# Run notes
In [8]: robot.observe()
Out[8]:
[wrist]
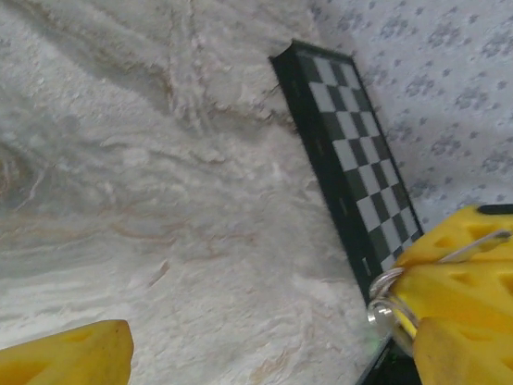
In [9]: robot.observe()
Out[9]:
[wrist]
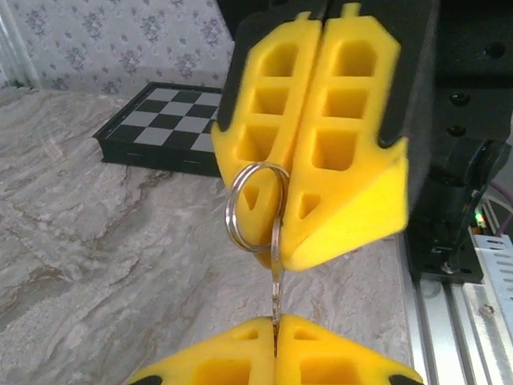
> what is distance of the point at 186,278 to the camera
14.3 inches.
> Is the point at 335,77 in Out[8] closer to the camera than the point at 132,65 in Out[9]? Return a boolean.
True
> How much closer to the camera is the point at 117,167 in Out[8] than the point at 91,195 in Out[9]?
7.6 inches.
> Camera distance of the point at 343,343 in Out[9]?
2.9 inches.
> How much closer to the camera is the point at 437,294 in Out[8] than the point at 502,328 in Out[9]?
8.8 inches.
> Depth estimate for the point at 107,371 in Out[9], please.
11.5 inches.
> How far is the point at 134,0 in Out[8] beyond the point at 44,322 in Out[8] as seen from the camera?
5.4 inches.
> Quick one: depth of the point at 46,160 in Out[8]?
9.3 inches.
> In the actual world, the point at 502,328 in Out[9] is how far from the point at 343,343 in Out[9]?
12.8 inches.
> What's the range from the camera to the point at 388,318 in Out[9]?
12.8 inches.
